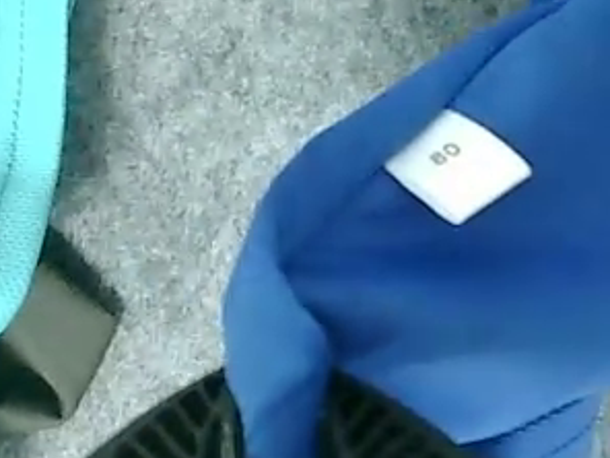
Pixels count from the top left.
Estimate the camera's range to the point at (365, 48). (in inches)
8.5 inches
Let me know the depth of the point at (91, 108). (in inches)
9.1 inches
How far off is the point at (130, 298) from whoever took this picture, in inches?
9.4 inches
distance from the point at (345, 42) to the point at (91, 108), in inches?
2.6 inches
What is the depth value of the point at (324, 384), in inches?
4.9 inches
Need the closer of the point at (29, 201) and the point at (299, 450) to the camera.
The point at (299, 450)
Estimate the distance between the camera and the point at (345, 42). (in inches)
8.5 inches
